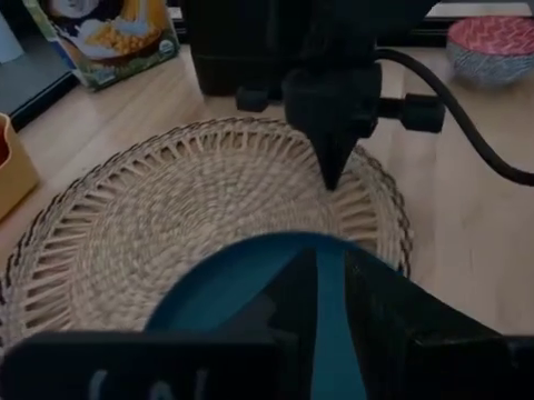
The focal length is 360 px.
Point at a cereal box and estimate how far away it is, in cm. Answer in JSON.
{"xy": [111, 37], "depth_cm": 55.4}
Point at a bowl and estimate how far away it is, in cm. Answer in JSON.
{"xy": [496, 45], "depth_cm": 45.2}
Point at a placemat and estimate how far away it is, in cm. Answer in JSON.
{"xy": [215, 185], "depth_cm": 38.9}
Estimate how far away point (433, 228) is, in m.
0.33
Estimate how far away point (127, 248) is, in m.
0.34
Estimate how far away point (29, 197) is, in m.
0.41
